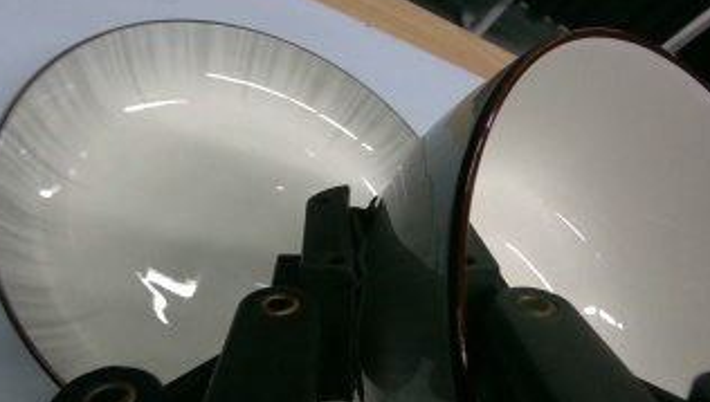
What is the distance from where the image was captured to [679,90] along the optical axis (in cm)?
14.6

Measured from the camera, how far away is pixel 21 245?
13.5 centimetres

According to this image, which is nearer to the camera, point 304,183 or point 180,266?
point 180,266

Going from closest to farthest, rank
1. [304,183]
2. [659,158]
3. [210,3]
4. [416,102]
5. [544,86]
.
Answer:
1. [544,86]
2. [659,158]
3. [304,183]
4. [210,3]
5. [416,102]

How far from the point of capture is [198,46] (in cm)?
20.6

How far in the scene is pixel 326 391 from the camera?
3.02 inches

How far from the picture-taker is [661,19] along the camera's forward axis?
7.510ft

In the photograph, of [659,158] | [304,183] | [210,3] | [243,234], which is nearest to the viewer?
[659,158]

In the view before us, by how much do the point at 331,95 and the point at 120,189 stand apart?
0.107 metres

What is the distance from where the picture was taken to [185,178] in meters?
0.189

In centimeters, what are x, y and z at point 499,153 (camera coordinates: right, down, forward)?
(4.8, -1.5, 16.4)

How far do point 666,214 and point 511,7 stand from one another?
2.272 m

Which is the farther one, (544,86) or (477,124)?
(544,86)

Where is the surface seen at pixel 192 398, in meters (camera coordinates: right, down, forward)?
(-0.023, 0.027, 0.066)

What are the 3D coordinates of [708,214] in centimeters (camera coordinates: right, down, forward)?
(11.7, 0.5, 16.6)

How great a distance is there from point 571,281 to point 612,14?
8.388 feet

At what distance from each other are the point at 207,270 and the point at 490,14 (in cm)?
176.4

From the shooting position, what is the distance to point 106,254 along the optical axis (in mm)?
158

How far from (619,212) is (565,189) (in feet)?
0.067

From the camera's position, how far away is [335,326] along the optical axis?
8.0cm

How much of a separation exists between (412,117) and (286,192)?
0.393 feet

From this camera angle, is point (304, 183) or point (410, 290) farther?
point (304, 183)

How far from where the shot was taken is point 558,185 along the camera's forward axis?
0.173 metres
